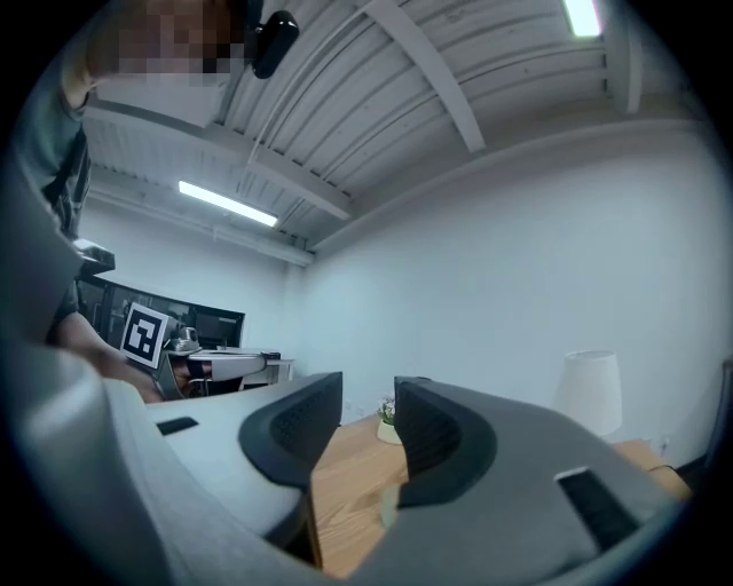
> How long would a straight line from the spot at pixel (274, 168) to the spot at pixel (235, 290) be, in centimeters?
217.2 cm.
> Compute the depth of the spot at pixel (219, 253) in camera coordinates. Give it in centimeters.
244.5 cm.
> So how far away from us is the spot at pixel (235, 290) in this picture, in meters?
2.598 m.
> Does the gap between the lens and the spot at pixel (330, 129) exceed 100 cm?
Yes.
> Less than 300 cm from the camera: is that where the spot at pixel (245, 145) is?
Yes.
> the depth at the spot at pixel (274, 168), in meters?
1.455 m.
